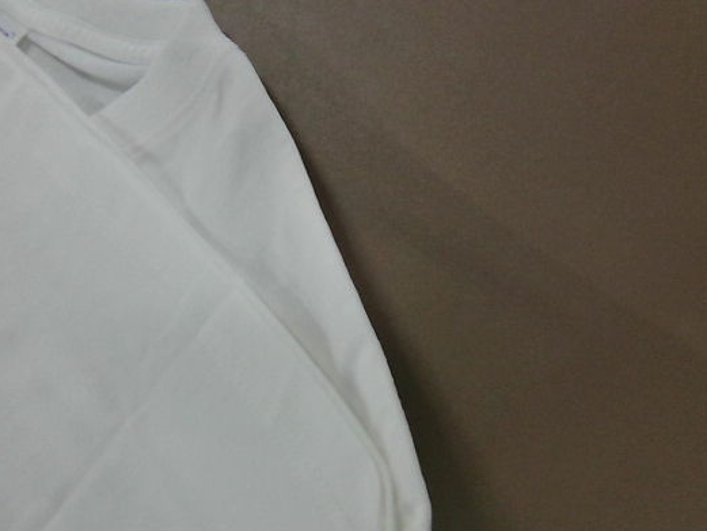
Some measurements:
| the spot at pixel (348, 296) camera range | 20.4 cm. |
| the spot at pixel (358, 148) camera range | 22.1 cm. |
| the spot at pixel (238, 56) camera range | 23.3 cm. |
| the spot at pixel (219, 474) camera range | 21.0 cm. |
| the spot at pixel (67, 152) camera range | 24.1 cm. |
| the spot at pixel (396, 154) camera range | 21.8 cm. |
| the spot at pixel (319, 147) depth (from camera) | 22.4 cm. |
